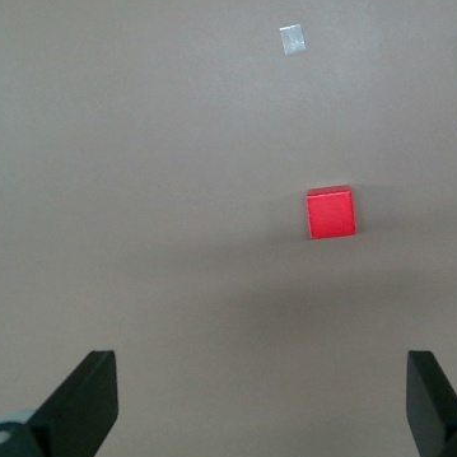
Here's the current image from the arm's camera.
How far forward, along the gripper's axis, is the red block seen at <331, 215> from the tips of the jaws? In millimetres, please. ~368 millimeters
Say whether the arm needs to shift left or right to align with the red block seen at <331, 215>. Right
